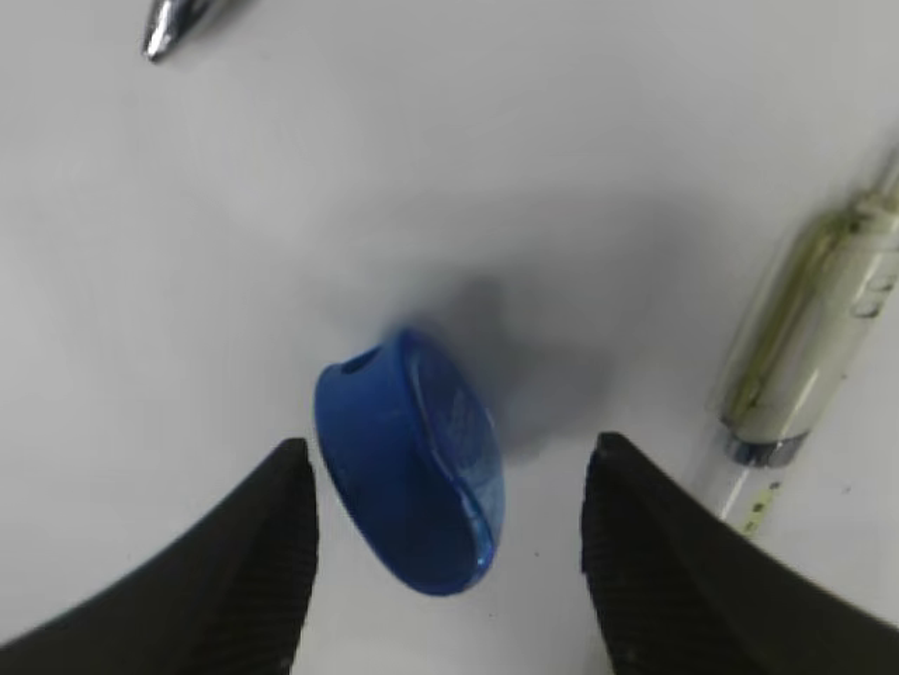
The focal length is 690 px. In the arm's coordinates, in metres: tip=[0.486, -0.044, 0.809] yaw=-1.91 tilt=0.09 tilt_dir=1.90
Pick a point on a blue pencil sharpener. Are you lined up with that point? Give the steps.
Blue pencil sharpener: pixel (408, 439)
Going straight down, the gripper lands at: (446, 456)
Offset right in the picture ≈ -0.006 m
Offset up in the picture ≈ 0.013 m
Picture right, in the arm's axes = (cos(yaw), sin(yaw)) = (cos(-1.91), sin(-1.91)) = (-0.333, -0.943)
Picture up, in the arm's axes = (-sin(yaw), cos(yaw)) = (0.943, -0.333)
Move = offset right × picture right + offset up × picture up = -0.006 × (-0.333, -0.943) + 0.013 × (0.943, -0.333) = (0.014, 0.001) m
New position = tip + move = (0.486, -0.044) + (0.014, 0.001) = (0.500, -0.043) m
Length of the move = √(0.014² + 0.001²) = 0.014 m
Lined up (within 0.02 m)? 0.014 < 0.02, so yes
